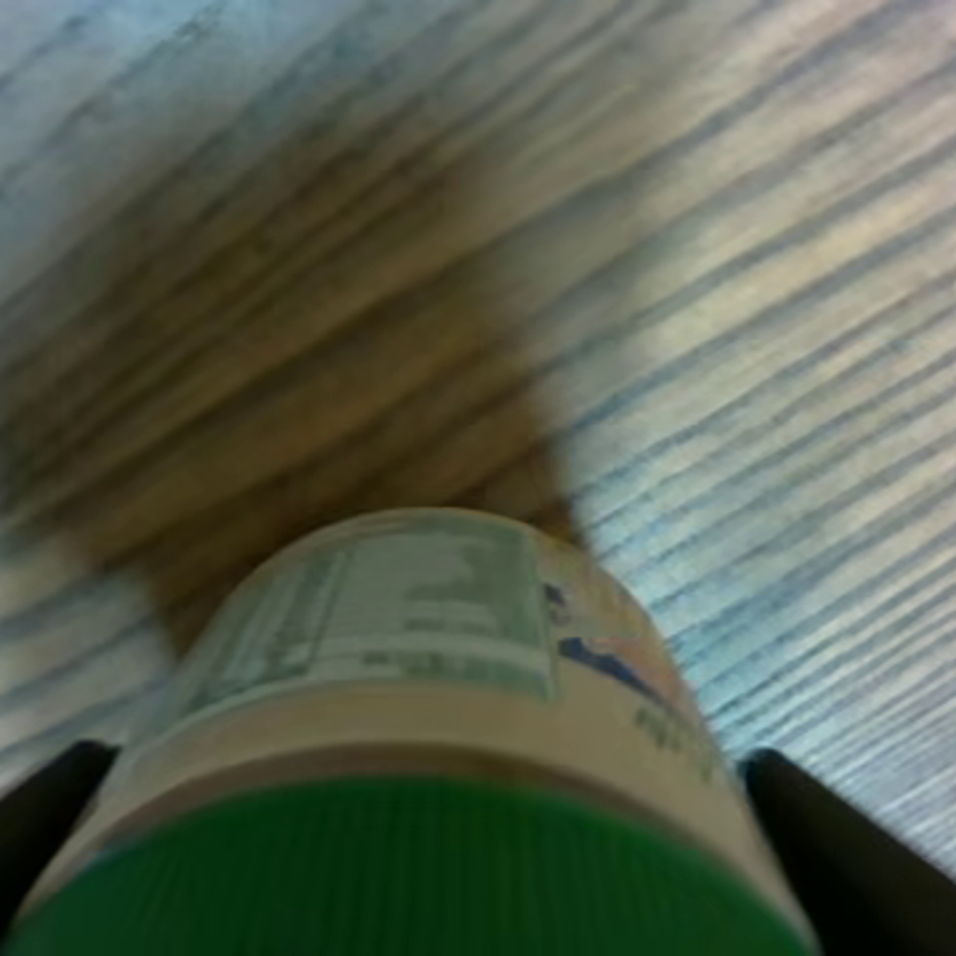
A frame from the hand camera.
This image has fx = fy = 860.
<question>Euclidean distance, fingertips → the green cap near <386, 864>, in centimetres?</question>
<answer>4</answer>
